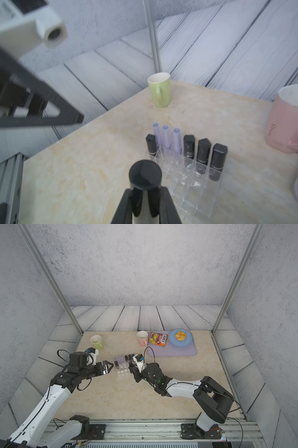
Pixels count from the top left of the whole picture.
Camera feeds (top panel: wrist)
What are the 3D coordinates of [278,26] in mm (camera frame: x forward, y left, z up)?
(346, -324, 198)

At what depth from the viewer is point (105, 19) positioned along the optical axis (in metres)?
0.486

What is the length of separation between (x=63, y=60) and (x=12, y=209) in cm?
41.9

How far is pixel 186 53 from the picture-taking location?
55.2 cm

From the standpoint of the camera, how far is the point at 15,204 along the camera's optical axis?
0.277m

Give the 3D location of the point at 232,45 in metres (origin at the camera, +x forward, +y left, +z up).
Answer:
(0.428, -0.264, 0.196)

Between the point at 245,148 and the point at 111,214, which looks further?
the point at 245,148

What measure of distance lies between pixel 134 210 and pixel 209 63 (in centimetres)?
53.6

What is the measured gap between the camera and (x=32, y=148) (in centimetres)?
44.0

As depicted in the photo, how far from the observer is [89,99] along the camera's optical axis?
0.531 m

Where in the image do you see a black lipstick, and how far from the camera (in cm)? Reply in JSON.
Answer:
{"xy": [144, 174], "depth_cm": 7.5}

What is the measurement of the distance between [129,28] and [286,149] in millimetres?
615

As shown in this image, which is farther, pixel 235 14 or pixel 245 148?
pixel 235 14

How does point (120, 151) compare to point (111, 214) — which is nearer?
point (111, 214)

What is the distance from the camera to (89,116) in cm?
54.6

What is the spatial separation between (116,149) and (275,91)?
0.493 metres

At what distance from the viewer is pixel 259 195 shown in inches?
8.48

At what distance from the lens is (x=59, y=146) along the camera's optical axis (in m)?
0.410
